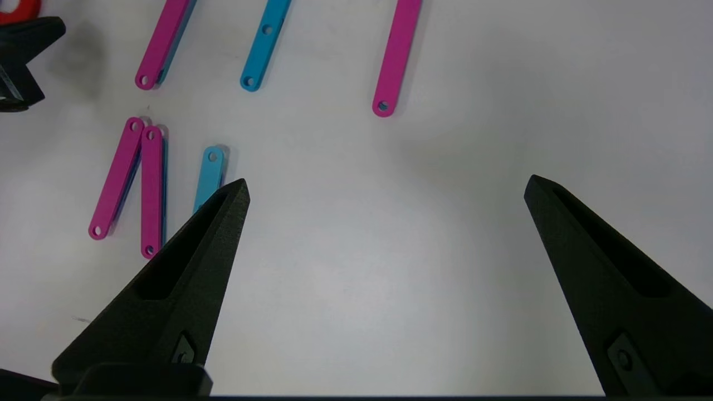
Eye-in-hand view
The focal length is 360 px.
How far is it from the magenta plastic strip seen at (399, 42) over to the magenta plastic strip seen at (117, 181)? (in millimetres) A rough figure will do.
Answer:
The magenta plastic strip seen at (399, 42) and the magenta plastic strip seen at (117, 181) are 301 millimeters apart.
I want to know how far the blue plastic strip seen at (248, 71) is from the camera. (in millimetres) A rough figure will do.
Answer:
The blue plastic strip seen at (248, 71) has a depth from the camera of 334 millimeters.
